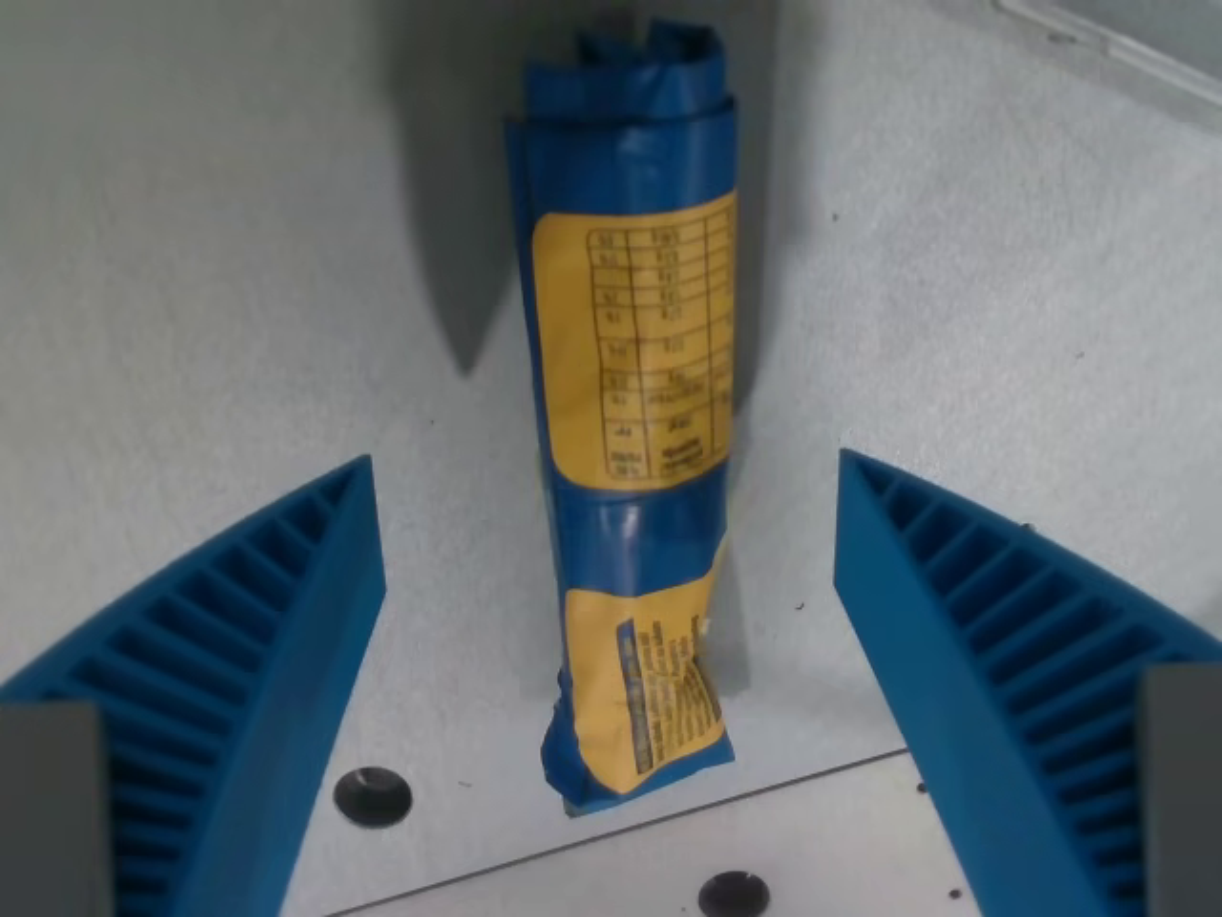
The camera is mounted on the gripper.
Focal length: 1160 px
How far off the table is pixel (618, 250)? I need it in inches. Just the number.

1.3

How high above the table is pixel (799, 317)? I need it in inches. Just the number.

0.0

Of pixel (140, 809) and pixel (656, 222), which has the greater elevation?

pixel (140, 809)

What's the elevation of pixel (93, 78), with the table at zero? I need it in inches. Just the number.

0.0

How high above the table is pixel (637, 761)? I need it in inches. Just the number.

1.2

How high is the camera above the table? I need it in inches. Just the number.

8.4

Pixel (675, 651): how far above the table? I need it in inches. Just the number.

1.2

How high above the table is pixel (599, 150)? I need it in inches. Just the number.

1.3

